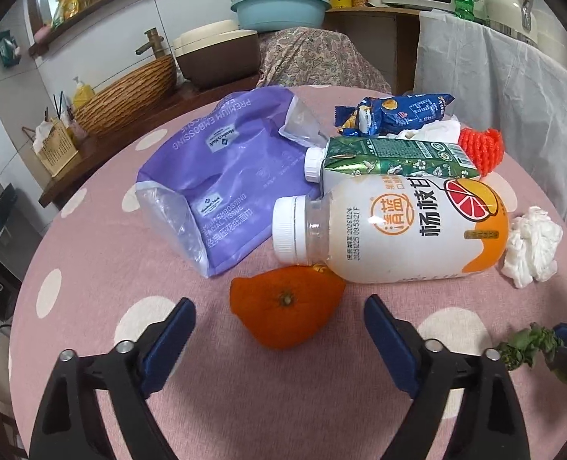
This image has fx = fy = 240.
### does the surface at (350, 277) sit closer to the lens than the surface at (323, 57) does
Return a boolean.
True

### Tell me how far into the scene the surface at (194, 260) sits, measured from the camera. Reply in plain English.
Estimated at 15.0 cm.

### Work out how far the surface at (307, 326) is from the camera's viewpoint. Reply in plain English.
Approximately 11.0 cm.

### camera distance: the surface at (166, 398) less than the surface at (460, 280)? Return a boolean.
True

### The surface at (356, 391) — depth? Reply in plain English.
Close to 9.9 cm.

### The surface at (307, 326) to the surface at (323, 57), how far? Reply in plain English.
Somewhere around 75.0 cm.

